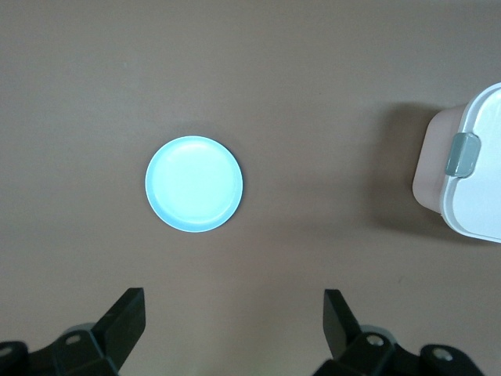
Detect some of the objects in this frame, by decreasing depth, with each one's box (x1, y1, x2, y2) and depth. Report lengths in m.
1. light blue round plate: [146, 136, 243, 233]; 0.594 m
2. white plastic food container: [413, 83, 501, 243]; 0.457 m

